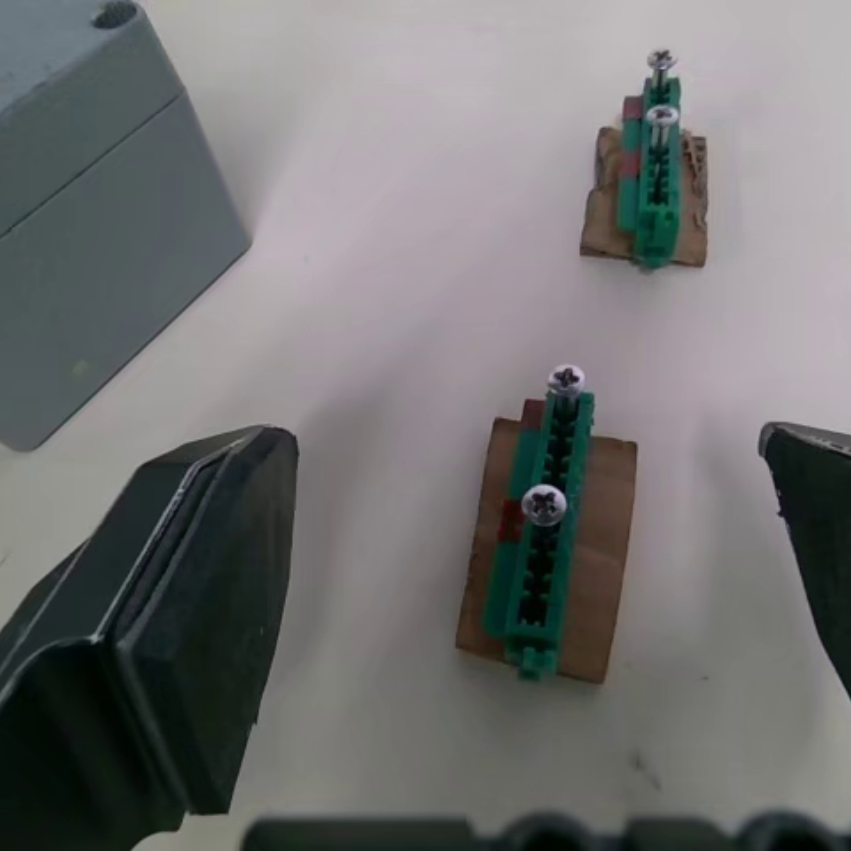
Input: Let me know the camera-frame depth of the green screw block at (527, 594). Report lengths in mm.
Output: 99 millimeters
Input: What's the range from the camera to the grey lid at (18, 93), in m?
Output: 0.105 meters
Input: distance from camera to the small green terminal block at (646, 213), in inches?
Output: 5.5 inches
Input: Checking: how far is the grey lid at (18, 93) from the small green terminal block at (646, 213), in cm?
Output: 11.0 centimeters
